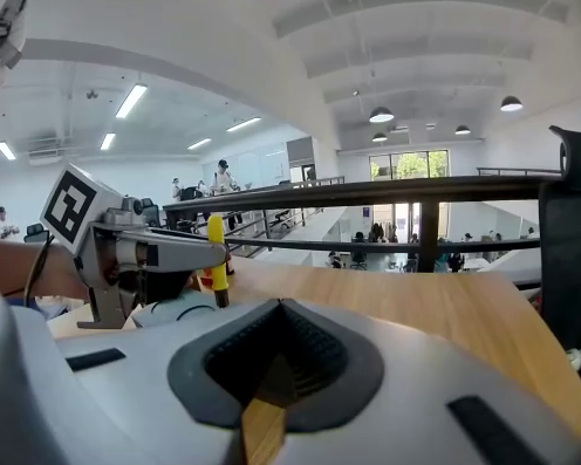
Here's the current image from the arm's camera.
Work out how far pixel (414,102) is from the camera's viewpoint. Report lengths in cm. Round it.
430 cm

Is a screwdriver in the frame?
Yes

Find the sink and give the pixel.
Sink not found

